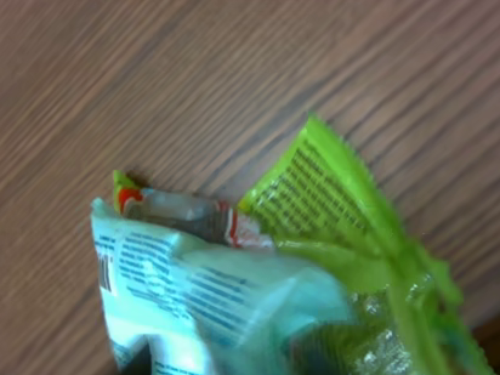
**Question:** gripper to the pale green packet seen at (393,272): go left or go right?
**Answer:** right

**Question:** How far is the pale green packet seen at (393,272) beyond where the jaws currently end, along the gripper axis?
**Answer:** 2.6in

